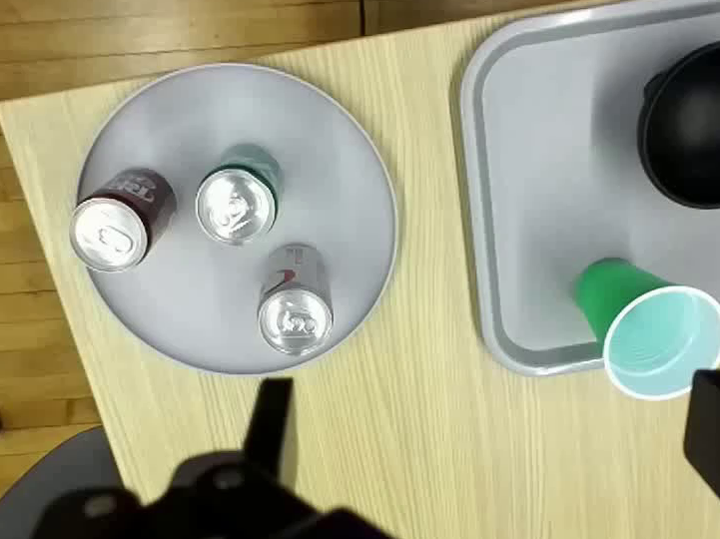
Would pushing the dark red Dr Pepper can at 121,221 toward the green Sprite can at 238,202 send it rightward in this image?
Yes
Does moving the green Sprite can at 238,202 a short way to the right in the image take it farther from the dark red Dr Pepper can at 121,221?
Yes
Would the test x < width / 2 evaluate to true for the round grey plate at 188,318?
Yes
